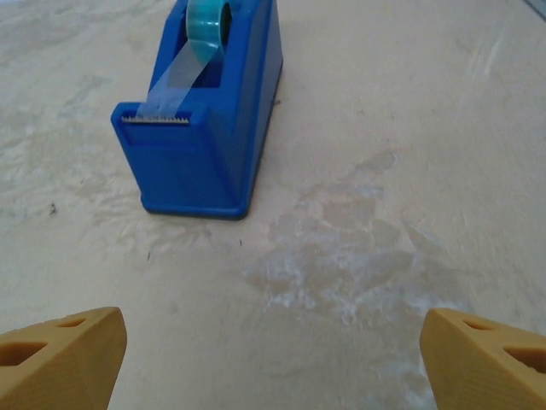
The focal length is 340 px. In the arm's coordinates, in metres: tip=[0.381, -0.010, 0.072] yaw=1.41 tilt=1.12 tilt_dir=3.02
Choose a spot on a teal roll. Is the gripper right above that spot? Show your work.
Teal roll: at (209, 19)
Where the gripper would land: (286, 369)
Error right in the image ≈ -0.033 m
Error up in the image ≈ 0.156 m
Image right, in the arm's axes = (cos(yaw), sin(yaw)) = (cos(1.41), sin(1.41)) = (0.160, 0.987)
Image up, in the arm's axes = (-sin(yaw), cos(yaw)) = (-0.987, 0.160)
Move = error right × image right + error up × image up = -0.033 × (0.160, 0.987) + 0.156 × (-0.987, 0.160) = (-0.159, -0.008) m
Target = tip + move = (0.381, -0.010) + (-0.159, -0.008) = (0.222, -0.018) m
Length of the move = √((-0.159)² + (-0.008)²) = 0.159 m
Lined up (within 0.02 m)? 0.159 ≥ 0.02, so no
